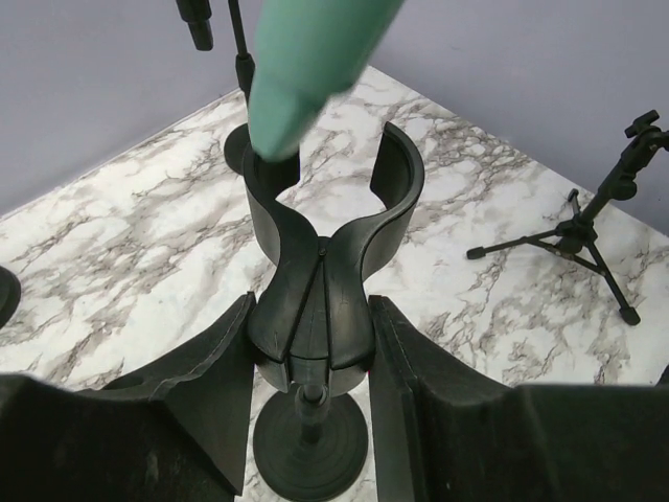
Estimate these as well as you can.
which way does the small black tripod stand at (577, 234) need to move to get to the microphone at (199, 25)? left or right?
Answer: left
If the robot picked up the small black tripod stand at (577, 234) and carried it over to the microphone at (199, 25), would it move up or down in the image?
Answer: up
